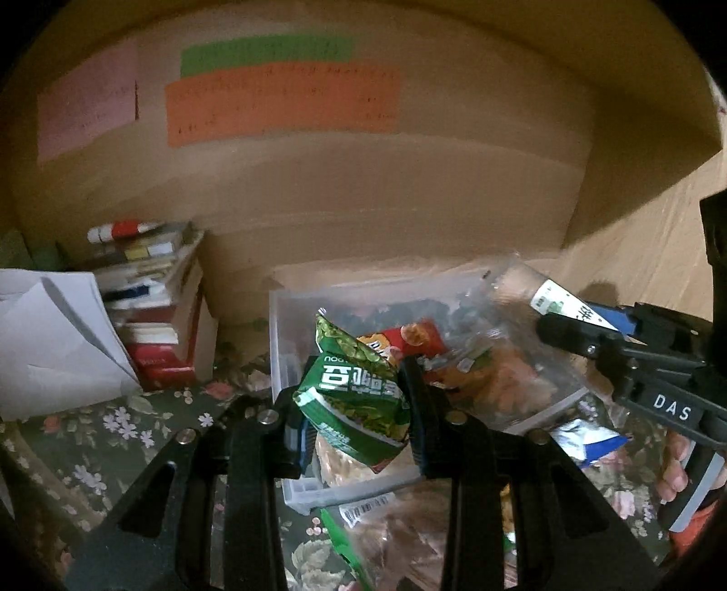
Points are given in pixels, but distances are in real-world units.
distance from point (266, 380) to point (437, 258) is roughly twenty-three centimetres
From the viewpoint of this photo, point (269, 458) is six centimetres away.
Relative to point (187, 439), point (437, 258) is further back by twenty-seven centimetres.
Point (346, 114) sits twenty centimetres from the camera.
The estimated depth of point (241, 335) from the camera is twenty-nine centimetres.
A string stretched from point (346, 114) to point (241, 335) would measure twenty-five centimetres.
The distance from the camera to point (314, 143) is twenty-one centimetres.
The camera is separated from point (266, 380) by twenty-one centimetres.
